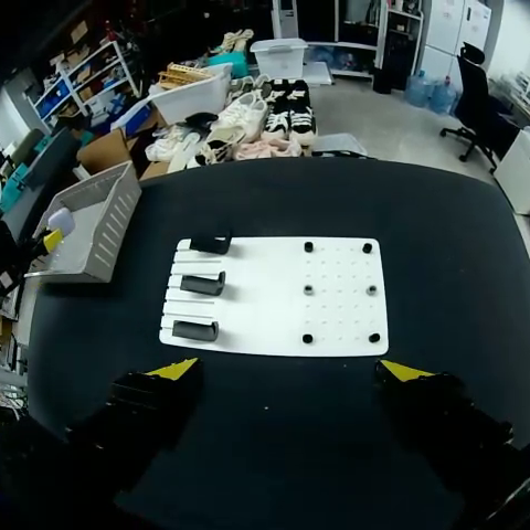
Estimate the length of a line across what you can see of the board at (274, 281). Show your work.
Real size ≈ 16.0 cm
Opposite edges: (274, 236), (274, 356)
Size in the image = 356 - 236 = 120 px
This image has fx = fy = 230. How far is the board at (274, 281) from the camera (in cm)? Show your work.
Depth = focal length × real size / size in the image = 230 × 16.0 / 120 = 30.7 cm
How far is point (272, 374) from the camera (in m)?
0.262
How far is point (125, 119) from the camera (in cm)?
126.8
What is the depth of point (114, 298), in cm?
31.4
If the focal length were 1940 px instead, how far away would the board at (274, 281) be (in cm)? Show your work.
Depth = focal length × real size / size in the image = 1940 × 16.0 / 120 = 258.7 cm
